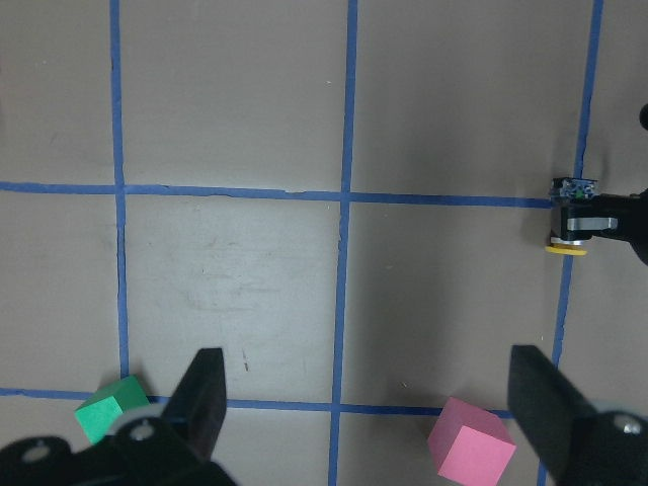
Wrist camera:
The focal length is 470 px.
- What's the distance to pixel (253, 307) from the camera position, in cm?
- Estimated at 51 centimeters.
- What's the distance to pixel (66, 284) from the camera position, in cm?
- Estimated at 51 centimeters.
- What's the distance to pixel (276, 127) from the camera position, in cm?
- Estimated at 48 centimeters.
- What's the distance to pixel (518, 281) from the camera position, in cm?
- Estimated at 50 centimeters.
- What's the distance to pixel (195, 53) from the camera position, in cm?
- Estimated at 47 centimeters.
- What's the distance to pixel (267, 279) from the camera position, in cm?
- Estimated at 51 centimeters.
